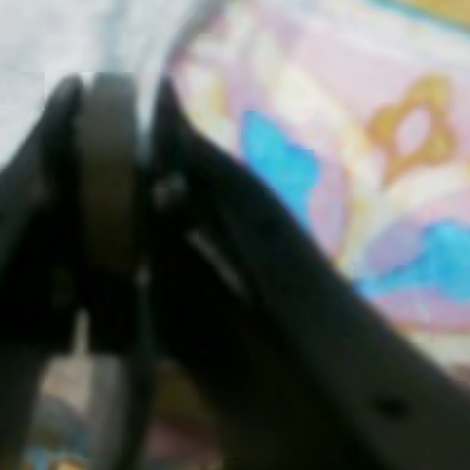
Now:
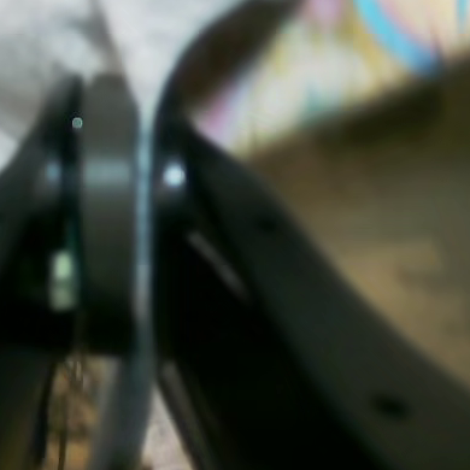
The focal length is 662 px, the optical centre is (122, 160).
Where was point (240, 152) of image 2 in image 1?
out of view
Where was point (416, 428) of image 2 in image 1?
on the gripper
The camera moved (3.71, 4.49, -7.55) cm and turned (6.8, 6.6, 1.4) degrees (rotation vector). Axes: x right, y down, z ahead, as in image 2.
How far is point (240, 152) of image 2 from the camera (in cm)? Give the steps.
Same point in image 1: out of view, so can't triangulate
Estimated depth ≈ 17.8 cm
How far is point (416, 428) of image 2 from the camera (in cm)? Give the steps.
Same point in image 1: it moves with the camera, so can't triangulate
Estimated depth ≈ 5.4 cm
